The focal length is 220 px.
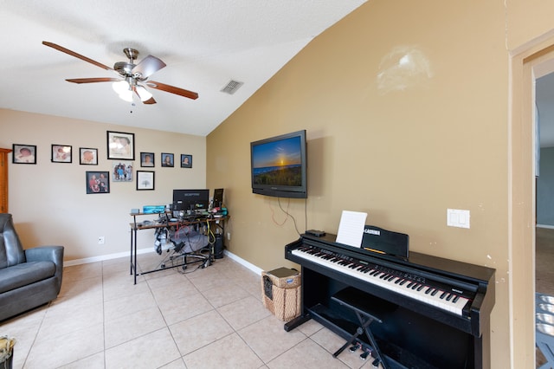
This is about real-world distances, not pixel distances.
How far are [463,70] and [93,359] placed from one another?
11.3ft

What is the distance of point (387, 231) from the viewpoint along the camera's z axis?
1.66 m

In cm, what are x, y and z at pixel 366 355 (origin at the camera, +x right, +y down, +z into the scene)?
(71, 136, 177)

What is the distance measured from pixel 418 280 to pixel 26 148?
5.16m

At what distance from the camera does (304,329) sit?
7.00 feet

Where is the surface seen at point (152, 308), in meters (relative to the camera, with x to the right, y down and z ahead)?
(-1.38, 1.38, 2.48)

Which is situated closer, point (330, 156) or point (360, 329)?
point (360, 329)

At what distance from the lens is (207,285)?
3.02 metres

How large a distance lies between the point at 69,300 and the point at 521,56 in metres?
4.64

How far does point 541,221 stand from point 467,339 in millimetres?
9227

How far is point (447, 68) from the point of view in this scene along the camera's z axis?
155 centimetres

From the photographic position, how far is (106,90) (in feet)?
9.71

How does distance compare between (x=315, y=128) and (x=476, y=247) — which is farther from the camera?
(x=315, y=128)

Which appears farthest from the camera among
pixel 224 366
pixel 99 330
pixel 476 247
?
pixel 99 330

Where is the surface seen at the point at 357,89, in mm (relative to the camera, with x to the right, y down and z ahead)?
(750, -888, 2084)

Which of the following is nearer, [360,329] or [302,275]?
[360,329]

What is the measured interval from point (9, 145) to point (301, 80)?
168 inches

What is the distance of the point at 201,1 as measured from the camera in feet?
5.59

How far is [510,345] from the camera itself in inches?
52.7

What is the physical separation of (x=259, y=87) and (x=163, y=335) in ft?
10.4

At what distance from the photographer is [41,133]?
3.42 m

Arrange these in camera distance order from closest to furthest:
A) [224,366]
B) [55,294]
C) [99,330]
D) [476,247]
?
1. [476,247]
2. [224,366]
3. [99,330]
4. [55,294]

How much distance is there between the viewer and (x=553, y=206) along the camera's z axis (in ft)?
22.4
